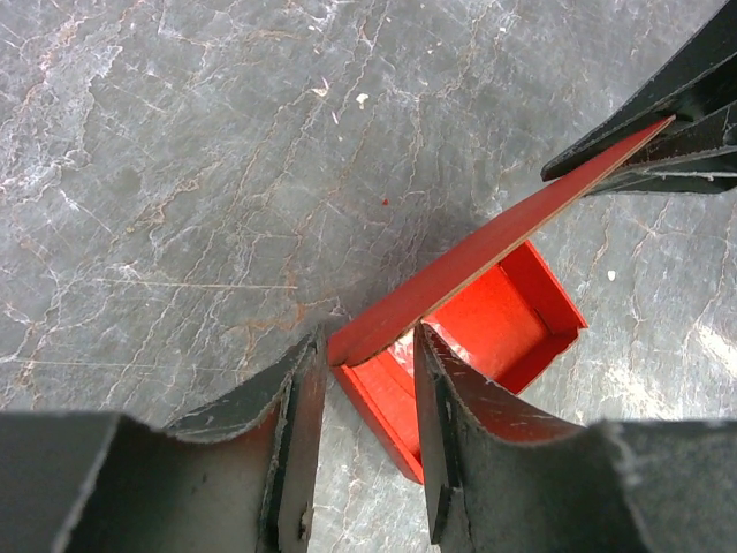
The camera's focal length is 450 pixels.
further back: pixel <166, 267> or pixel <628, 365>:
Pixel <628, 365>.
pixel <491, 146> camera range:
30 centimeters.
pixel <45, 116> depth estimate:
21 centimeters.
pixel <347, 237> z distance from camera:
25 centimeters.
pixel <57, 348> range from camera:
19 centimeters.
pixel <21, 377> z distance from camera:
19 centimeters.
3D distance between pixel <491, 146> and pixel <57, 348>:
26 centimeters.
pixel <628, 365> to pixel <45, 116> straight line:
36 centimeters.
